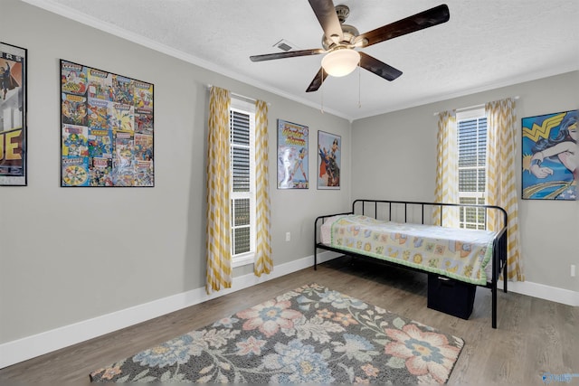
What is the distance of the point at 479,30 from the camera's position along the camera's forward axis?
2.00m

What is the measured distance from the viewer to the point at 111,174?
2064 mm

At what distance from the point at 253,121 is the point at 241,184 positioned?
0.81m

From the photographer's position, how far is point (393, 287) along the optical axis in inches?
119

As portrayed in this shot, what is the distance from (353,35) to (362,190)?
3029mm

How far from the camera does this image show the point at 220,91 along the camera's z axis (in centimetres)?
264

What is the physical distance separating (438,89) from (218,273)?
3.49 m

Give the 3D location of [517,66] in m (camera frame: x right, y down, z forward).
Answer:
(2.36, -1.32, 2.58)

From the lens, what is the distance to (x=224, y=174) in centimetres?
265

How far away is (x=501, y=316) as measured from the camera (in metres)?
2.31

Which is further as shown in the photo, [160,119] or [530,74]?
[530,74]

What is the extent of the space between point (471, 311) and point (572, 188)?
1.69 metres

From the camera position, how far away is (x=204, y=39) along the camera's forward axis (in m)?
2.20

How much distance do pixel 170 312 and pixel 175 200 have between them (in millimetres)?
1074

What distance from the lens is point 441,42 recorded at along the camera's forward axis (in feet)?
7.17

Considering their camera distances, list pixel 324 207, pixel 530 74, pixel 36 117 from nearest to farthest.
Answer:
pixel 36 117, pixel 530 74, pixel 324 207

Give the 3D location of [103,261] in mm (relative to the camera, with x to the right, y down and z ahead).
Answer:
(-1519, 562, 2027)

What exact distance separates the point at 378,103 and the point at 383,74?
6.21ft

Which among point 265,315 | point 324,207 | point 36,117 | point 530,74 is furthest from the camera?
point 324,207

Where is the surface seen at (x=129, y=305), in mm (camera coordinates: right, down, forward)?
(-1389, 976, 2158)

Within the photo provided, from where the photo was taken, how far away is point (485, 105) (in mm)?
3047

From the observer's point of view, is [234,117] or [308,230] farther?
[308,230]

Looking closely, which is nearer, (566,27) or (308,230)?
(566,27)
